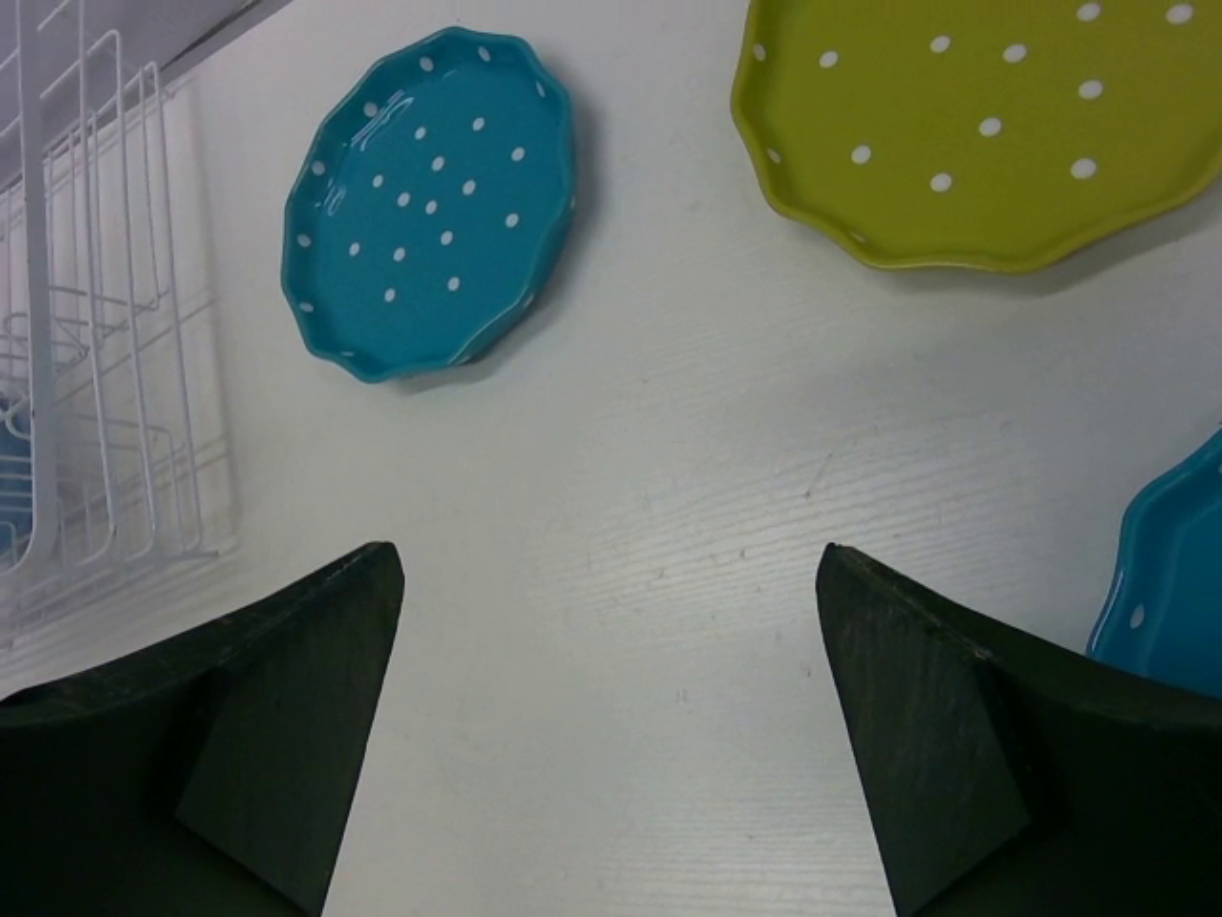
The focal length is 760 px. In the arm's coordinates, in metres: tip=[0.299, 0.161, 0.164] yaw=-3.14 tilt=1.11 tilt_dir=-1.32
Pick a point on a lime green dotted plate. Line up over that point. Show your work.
Lime green dotted plate: at (993, 125)
Spot straight below the gripper: (802, 580)
Gap right in the picture ≈ 0.083 m
Gap up in the picture ≈ 0.168 m
Picture right, in the arm's axes = (cos(yaw), sin(yaw)) = (cos(-3.14), sin(-3.14)) = (-1.000, -0.002)
Picture up, in the arm's axes = (-sin(yaw), cos(yaw)) = (0.002, -1.000)
Move = gap right * picture right + gap up * picture up = 0.083 * (-1.000, -0.002) + 0.168 * (0.002, -1.000) = (-0.083, -0.168) m
Target = tip + move = (0.299, 0.161) + (-0.083, -0.168) = (0.216, -0.007) m
Distance to move = sqrt((-0.083)^2 + (-0.168)^2) = 0.187 m
Lined up before the move (within 0.02 m)? 0.187 >= 0.02, so no
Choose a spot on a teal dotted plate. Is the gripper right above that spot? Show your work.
Teal dotted plate: at (430, 201)
Spot straight below the gripper: (802, 580)
Gap right in the picture ≈ -0.187 m
Gap up in the picture ≈ 0.206 m
Picture right, in the arm's axes = (cos(yaw), sin(yaw)) = (cos(-3.14), sin(-3.14)) = (-1.000, -0.002)
Picture up, in the arm's axes = (-sin(yaw), cos(yaw)) = (0.002, -1.000)
Move = gap right * picture right + gap up * picture up = -0.187 * (-1.000, -0.002) + 0.206 * (0.002, -1.000) = (0.187, -0.206) m
Target = tip + move = (0.299, 0.161) + (0.187, -0.206) = (0.486, -0.045) m
Distance to move = sqrt(0.187^2 + (-0.206)^2) = 0.278 m
Lined up (within 0.02 m)? 0.278 >= 0.02, so no
